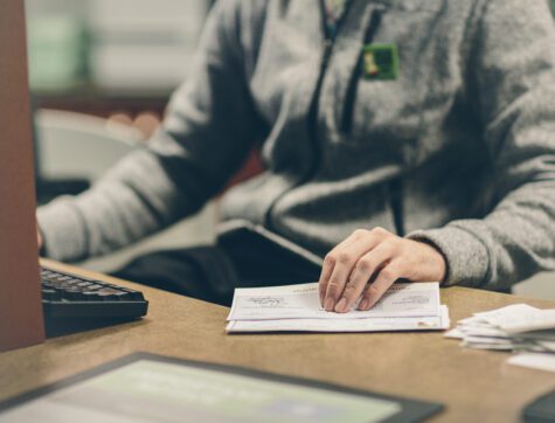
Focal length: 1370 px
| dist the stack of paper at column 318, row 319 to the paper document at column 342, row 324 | 0.03 m |
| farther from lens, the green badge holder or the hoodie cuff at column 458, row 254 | the green badge holder |
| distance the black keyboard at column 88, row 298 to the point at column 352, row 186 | 0.55 m |
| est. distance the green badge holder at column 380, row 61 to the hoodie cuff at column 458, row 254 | 0.39 m |
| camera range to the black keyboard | 1.33 m |
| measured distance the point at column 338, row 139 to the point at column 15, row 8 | 0.63 m |
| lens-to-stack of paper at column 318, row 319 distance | 1.31 m |
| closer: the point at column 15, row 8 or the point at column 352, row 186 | the point at column 15, row 8 |
